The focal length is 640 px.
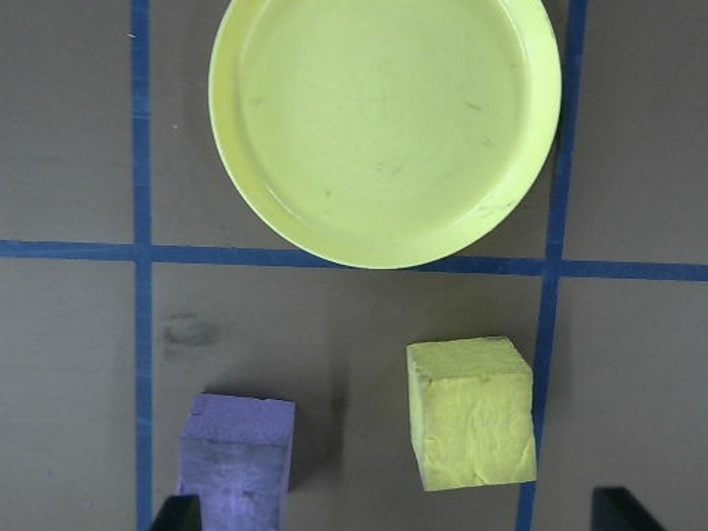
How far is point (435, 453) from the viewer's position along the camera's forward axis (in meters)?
0.332

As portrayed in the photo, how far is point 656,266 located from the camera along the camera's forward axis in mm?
378

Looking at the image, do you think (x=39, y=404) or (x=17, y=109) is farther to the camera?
(x=39, y=404)

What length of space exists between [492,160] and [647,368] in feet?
0.528

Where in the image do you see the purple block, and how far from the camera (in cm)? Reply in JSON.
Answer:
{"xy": [235, 469], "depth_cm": 33.3}

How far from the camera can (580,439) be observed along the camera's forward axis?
1.302 ft

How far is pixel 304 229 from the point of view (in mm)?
358

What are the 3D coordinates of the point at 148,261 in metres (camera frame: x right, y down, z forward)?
(-0.120, -0.002, 0.372)

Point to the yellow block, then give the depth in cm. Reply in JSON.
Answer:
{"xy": [472, 411], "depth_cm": 33.0}

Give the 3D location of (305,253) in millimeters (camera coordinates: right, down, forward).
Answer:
(-28, -7, 372)

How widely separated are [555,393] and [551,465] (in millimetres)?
47

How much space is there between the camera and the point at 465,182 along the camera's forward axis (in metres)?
0.364

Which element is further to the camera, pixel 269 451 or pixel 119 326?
pixel 119 326

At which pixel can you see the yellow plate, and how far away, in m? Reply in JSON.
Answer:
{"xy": [384, 97], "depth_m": 0.356}

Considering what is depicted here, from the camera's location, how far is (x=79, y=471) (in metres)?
0.395

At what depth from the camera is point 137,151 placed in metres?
0.360

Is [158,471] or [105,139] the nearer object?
[105,139]

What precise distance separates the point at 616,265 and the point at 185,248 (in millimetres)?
253

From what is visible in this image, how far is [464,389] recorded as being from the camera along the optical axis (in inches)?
12.86

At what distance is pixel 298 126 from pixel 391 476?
221 millimetres
